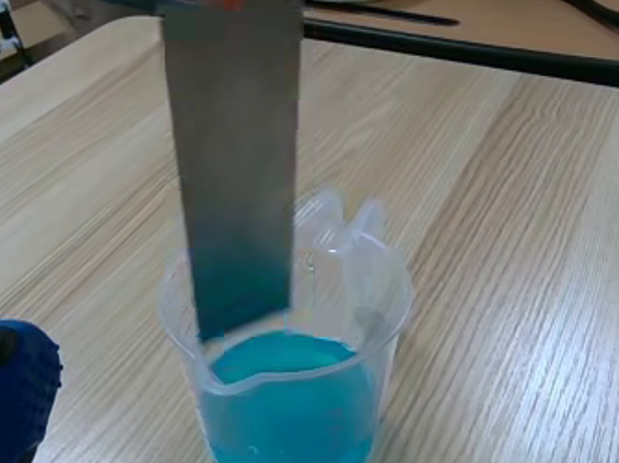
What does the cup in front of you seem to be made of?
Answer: It seems to be made of clear plastic.
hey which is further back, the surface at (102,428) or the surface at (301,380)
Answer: surface at (102,428)
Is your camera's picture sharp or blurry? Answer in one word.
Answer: Blurry
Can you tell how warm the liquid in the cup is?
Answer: No, I can't tell the liquid's temperature from a photo.
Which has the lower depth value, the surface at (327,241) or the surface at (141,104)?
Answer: surface at (327,241)
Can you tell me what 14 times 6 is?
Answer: 14 times 6 is 84.
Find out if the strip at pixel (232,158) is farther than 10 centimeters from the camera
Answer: Yes
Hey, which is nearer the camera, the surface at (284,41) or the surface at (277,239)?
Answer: surface at (284,41)
